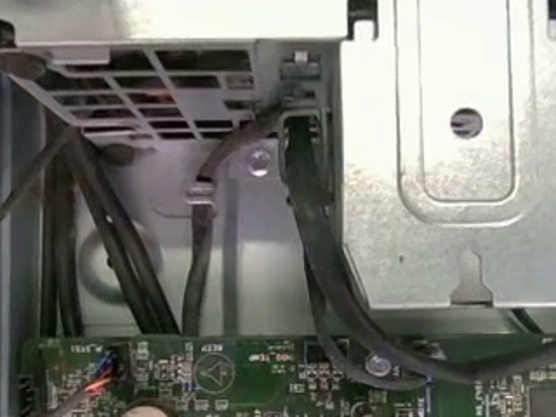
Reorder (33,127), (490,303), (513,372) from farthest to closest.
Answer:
1. (33,127)
2. (513,372)
3. (490,303)

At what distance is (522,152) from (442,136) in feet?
0.051

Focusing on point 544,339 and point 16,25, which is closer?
point 16,25

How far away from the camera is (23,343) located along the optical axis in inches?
8.39

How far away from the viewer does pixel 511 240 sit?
131 mm

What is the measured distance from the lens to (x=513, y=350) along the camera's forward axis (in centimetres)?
20.3

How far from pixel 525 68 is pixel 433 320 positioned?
10.4cm

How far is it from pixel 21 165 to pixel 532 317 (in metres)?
0.168

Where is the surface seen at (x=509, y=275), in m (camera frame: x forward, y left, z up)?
(0.130, -0.044, -0.013)

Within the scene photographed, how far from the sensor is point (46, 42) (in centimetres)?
14.0

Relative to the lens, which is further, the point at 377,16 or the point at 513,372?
the point at 513,372

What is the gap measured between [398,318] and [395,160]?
0.095 meters

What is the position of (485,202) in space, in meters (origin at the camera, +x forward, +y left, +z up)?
(0.132, -0.040, 0.001)

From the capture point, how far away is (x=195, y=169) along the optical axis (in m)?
0.233

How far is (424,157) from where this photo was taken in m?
0.134

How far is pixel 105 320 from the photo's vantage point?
22.9 centimetres

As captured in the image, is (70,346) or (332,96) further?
(70,346)

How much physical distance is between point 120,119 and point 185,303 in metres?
0.063

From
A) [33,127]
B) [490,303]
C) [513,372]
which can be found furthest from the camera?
[33,127]

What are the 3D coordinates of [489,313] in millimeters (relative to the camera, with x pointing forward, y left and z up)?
(222, -69, -34)

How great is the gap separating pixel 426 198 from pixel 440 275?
0.049 feet

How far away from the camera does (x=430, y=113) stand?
0.442ft

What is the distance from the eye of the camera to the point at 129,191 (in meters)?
0.234
